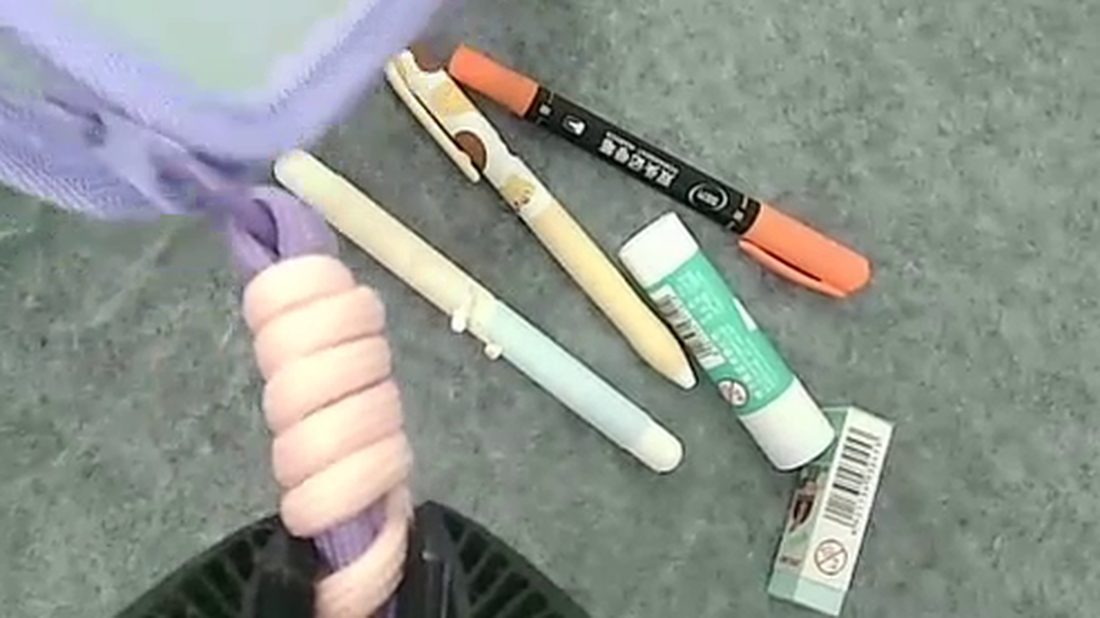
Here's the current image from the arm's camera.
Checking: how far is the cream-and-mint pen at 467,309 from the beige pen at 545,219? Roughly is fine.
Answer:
approximately 35 millimeters
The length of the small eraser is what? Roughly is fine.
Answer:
approximately 59 millimeters
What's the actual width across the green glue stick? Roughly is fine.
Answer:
approximately 20 millimeters
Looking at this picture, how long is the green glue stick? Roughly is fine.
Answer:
approximately 82 millimeters
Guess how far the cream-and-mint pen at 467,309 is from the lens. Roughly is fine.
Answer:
approximately 276 millimeters
